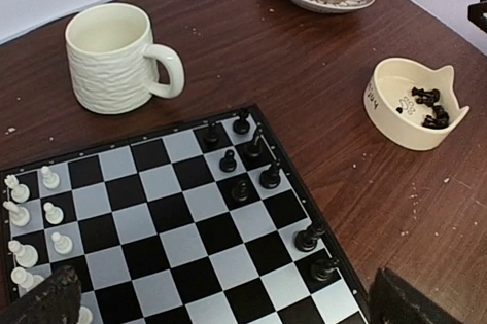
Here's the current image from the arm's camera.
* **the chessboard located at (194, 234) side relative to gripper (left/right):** Left.
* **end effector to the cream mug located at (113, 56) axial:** 24.3 cm.
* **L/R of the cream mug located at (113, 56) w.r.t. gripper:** Left.
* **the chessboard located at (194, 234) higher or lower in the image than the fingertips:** Higher.
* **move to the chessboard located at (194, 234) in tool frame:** 2.6 cm to the left, then 11.8 cm down, then 14.6 cm forward.
